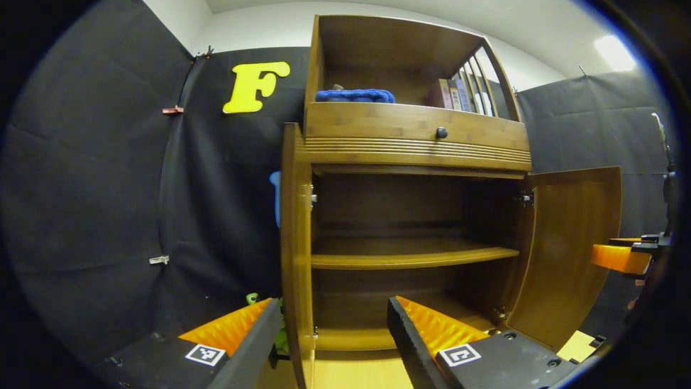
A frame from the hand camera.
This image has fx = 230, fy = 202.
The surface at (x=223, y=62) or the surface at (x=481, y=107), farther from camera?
the surface at (x=223, y=62)

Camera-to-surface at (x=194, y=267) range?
about 78.8 centimetres

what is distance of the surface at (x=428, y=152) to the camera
about 44.2 centimetres

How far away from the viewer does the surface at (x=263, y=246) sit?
about 86.4 centimetres

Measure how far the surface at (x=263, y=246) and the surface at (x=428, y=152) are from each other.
about 74.4 centimetres

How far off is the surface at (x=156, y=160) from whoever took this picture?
about 67.6 centimetres

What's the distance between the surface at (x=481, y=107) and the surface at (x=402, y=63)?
about 37.9 centimetres

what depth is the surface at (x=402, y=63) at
about 77.5 centimetres

